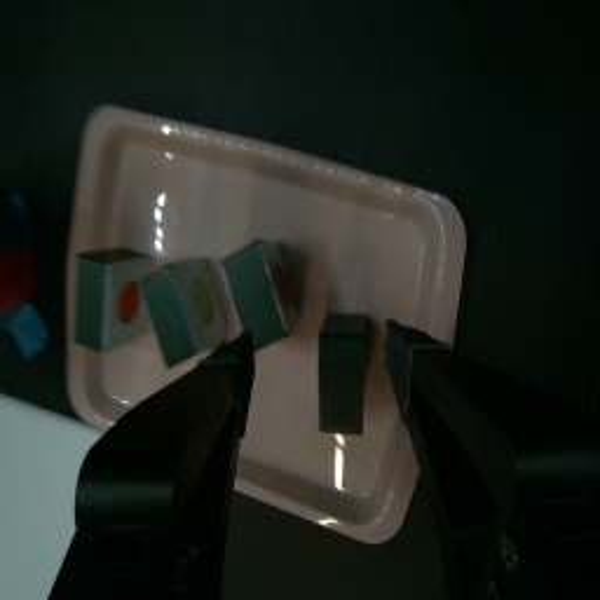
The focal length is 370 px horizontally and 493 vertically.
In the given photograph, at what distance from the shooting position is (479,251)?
20.8 centimetres

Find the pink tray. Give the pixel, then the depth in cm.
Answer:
(282, 174), 22.0 cm

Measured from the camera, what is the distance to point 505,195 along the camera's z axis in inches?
7.94

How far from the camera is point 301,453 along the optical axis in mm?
236

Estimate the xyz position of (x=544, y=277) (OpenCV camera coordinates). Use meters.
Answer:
(0.134, -0.010, 0.200)

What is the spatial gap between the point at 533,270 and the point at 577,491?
6.10 inches

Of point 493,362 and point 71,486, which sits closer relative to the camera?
point 493,362

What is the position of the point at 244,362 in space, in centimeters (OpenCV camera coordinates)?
(-2.0, 1.6, 13.0)

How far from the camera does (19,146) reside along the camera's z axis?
0.276m

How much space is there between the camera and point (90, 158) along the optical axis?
24.7cm

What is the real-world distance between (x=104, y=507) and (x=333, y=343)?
0.135 m

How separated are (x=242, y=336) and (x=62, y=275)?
0.697 feet

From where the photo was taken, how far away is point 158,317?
21.5 cm

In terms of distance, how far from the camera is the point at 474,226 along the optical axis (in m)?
0.207

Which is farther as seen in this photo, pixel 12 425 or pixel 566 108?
pixel 12 425

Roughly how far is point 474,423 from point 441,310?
12.8 cm

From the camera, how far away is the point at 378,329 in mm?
218
